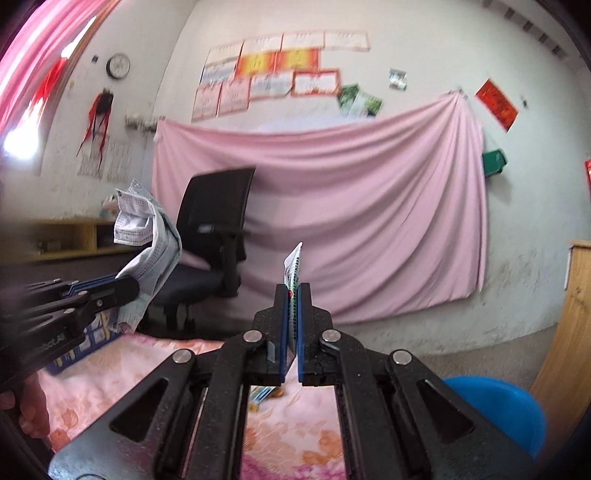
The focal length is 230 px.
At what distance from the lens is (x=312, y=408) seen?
223 mm

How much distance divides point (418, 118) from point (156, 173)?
1482 millimetres

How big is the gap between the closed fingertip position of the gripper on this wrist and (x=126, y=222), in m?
0.171

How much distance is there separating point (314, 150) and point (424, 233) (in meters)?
0.645

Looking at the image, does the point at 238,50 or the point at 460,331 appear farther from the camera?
the point at 238,50

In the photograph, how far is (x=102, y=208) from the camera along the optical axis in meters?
0.992

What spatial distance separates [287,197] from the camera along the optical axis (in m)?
1.086

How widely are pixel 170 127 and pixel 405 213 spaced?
4.628 ft

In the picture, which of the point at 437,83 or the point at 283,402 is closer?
the point at 283,402

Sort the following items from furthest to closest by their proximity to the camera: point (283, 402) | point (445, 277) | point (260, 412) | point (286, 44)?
point (286, 44) > point (445, 277) > point (283, 402) > point (260, 412)

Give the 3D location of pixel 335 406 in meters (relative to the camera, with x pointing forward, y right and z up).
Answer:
(0.223, 0.055, -0.218)

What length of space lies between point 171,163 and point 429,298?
157.1cm

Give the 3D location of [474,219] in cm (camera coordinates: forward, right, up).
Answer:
(85.5, 90.7, 7.3)

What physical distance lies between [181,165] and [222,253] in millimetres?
717

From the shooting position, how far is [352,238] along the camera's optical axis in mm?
1016

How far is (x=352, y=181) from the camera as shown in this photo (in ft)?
3.352

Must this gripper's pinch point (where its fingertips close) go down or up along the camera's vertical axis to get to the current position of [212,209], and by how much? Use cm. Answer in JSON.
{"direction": "up", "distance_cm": 15.5}

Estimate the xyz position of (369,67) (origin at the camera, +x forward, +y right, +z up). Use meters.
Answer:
(1.006, 0.454, 0.978)

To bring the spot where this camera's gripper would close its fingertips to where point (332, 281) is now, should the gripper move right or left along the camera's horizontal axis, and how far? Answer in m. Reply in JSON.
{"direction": "right", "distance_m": 0.189}

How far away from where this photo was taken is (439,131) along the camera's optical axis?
909 millimetres

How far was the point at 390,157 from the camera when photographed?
97.6 centimetres

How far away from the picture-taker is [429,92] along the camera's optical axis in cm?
94.0

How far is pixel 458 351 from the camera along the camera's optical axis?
938mm

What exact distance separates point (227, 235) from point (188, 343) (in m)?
0.447

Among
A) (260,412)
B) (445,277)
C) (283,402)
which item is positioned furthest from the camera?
(445,277)

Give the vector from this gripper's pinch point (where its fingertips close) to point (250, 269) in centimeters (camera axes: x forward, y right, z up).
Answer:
(95.8, -20.1, -13.2)
